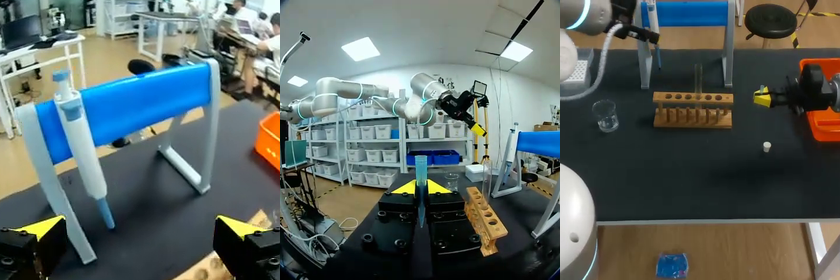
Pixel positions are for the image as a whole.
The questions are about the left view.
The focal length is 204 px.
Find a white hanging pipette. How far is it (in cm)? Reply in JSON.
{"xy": [80, 146], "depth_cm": 19.3}
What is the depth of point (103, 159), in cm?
49.5
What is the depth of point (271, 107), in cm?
224.9
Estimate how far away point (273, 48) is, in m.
1.686
